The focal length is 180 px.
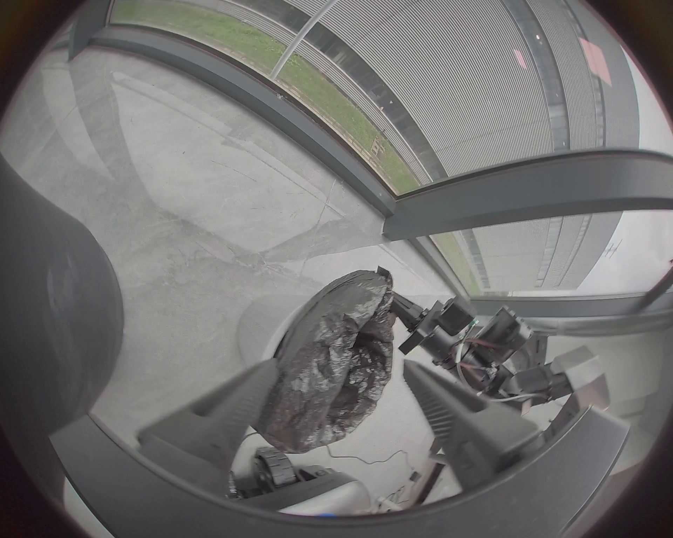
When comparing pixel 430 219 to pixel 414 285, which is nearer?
pixel 430 219

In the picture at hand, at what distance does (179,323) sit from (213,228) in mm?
198

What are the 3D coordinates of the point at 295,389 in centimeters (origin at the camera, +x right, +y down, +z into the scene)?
(-3.4, 9.9, 13.2)

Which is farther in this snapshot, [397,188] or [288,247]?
[397,188]

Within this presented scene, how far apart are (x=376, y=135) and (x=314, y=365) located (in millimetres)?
577

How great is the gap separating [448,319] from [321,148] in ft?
1.705

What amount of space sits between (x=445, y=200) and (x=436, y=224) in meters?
0.086

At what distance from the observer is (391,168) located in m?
0.549

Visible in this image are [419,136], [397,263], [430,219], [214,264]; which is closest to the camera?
[214,264]

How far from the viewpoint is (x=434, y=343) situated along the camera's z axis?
22.8 centimetres

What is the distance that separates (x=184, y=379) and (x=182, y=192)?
0.373 m

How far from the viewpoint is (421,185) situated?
1.882 ft

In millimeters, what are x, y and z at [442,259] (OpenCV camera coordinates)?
(623, -58, 970)

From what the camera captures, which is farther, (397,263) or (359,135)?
(397,263)

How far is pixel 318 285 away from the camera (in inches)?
19.18

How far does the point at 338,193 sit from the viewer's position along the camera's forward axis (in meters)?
0.547

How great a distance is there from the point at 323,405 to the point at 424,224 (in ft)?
1.862

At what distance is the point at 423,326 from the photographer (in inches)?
9.17

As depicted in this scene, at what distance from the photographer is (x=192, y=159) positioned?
0.287 meters

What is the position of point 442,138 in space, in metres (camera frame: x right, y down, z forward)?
(0.288, -0.355, 0.383)

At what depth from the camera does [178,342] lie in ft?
0.870

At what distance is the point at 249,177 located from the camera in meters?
0.372

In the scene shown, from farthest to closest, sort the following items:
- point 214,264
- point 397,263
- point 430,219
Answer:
1. point 397,263
2. point 430,219
3. point 214,264
